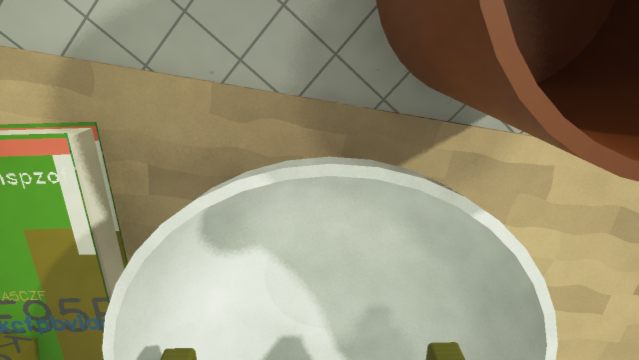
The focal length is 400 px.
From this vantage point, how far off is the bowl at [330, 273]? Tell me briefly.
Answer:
Roughly 16.2 centimetres from the viewpoint.
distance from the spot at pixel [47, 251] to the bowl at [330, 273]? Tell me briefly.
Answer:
roughly 10.5 centimetres
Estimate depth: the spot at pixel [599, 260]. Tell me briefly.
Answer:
That's 16.5 centimetres.
